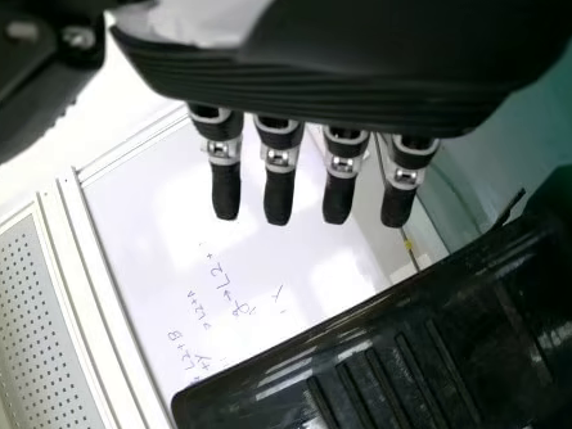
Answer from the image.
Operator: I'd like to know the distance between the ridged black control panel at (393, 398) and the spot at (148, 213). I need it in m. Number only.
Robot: 0.681
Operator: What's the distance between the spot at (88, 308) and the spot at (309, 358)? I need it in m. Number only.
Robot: 0.695
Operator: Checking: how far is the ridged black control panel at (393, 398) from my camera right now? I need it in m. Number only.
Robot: 0.250
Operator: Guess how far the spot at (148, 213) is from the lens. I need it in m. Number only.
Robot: 0.848
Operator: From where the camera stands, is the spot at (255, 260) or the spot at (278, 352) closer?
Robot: spot at (278, 352)
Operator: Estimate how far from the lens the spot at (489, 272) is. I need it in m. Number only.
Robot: 0.254
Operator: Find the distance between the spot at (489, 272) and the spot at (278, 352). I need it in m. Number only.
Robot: 0.132
